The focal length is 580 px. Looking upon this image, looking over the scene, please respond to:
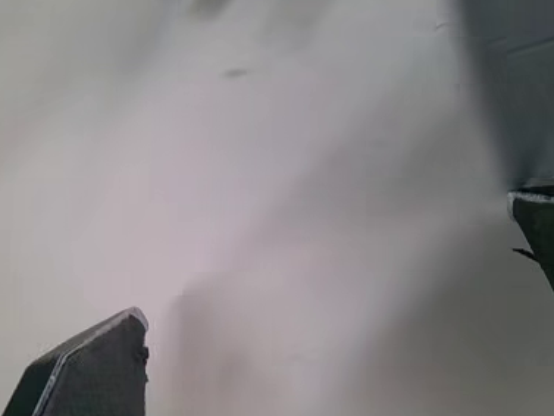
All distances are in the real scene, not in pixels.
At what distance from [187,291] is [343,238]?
0.115 feet

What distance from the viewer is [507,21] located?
2.68 inches

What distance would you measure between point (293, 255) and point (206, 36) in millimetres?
66

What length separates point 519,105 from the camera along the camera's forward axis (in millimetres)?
82

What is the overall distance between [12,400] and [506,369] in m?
0.07

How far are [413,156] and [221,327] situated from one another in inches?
2.01

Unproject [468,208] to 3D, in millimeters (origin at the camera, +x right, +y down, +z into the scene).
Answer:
(35, 0, 106)

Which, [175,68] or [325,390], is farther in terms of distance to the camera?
[175,68]

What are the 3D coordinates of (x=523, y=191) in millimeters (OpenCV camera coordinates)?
(40, -3, 94)

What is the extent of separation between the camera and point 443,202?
0.11 metres

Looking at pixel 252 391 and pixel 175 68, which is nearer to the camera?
pixel 252 391

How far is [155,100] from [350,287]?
0.07 meters

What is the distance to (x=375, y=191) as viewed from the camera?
11.4 cm

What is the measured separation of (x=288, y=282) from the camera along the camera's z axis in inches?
4.48

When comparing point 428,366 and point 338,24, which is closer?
point 428,366

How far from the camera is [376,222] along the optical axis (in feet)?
0.37

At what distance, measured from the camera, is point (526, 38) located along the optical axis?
0.07 m

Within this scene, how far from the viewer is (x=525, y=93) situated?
8.0 cm

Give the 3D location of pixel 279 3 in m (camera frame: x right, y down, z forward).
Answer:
(0.001, -0.050, 0.145)

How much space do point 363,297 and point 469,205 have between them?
1.02 inches

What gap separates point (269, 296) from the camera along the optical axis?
114mm
